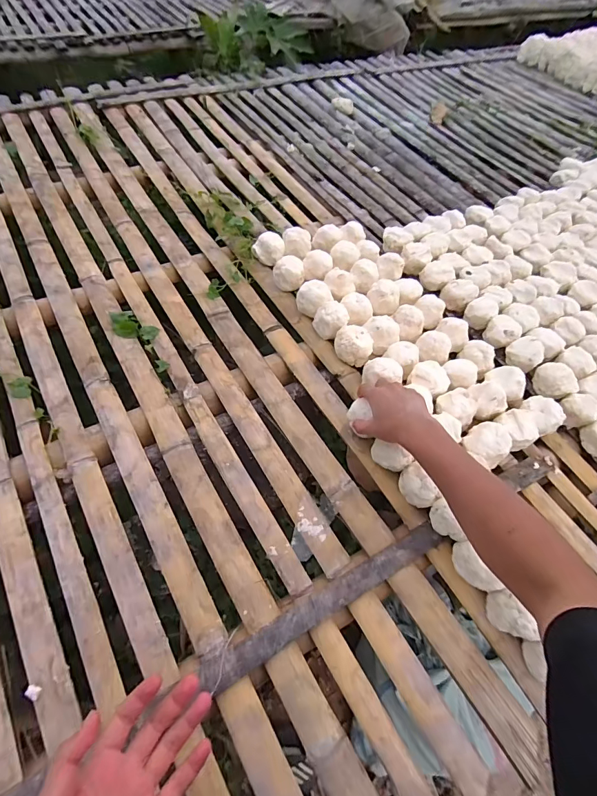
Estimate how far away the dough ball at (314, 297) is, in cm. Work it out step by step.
Endpoints: (298, 310), (326, 285)
Real span ≈ 8.2 cm
Apparent span = √((326 − 298)² + (310 − 285)²) = 38 px
Focal length ≈ 390 px
Depth = focal length × real span ÷ apparent span = 390 × 8.2 ÷ 38 = 84.2 cm
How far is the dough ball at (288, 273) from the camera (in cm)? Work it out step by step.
Endpoints: (289, 255), (289, 292)
Real span ≈ 8.4 cm
Apparent span = 292 − 255 = 37 px
Depth = focal length × real span ÷ apparent span = 390 × 8.4 ÷ 37 = 88.5 cm
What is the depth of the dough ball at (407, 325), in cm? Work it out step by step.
Endpoints: (409, 304), (409, 341)
Real span ≈ 7.8 cm
Apparent span = 341 − 304 = 37 px
Depth = focal length × real span ÷ apparent span = 390 × 7.8 ÷ 37 = 82.2 cm
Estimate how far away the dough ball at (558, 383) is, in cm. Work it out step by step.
Endpoints: (531, 380), (578, 381)
Real span ≈ 9.3 cm
Apparent span = √((578 − 531)² + (381 − 380)²) = 47 px
Depth = focal length × real span ÷ apparent span = 390 × 9.3 ÷ 47 = 77.2 cm
